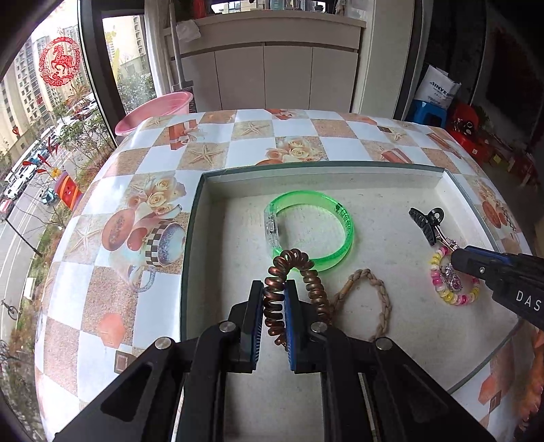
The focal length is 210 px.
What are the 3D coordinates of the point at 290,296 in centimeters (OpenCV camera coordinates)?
(0.8, 3.1, 9.8)

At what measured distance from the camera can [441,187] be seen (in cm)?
20.6

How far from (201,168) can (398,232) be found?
0.228 metres

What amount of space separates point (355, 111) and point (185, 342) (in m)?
1.485

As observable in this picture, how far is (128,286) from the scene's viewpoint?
0.466 ft

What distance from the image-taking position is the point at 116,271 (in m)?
0.148

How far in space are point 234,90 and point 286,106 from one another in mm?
361

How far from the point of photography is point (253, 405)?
0.328 feet

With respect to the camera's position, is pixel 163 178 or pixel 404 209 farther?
pixel 163 178

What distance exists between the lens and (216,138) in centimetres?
27.6

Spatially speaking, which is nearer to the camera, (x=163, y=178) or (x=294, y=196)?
(x=294, y=196)

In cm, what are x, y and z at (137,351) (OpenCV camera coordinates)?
(-10.3, 8.9, 11.4)

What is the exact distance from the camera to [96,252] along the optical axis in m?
0.155

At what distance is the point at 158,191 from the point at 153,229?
5.4 centimetres

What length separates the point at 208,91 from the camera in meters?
1.063

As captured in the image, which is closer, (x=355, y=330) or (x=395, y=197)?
(x=355, y=330)

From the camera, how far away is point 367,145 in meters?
0.269

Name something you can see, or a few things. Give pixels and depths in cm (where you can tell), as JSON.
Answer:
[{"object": "braided brown bracelet", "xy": [371, 299]}, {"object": "pink-yellow bead bracelet", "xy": [437, 281]}, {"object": "copper spiral hair tie", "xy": [292, 262]}, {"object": "green bangle", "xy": [311, 231]}, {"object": "shallow grey-rimmed tray", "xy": [194, 218], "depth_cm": 14.8}, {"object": "pink basin", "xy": [153, 111], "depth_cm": 80.7}]
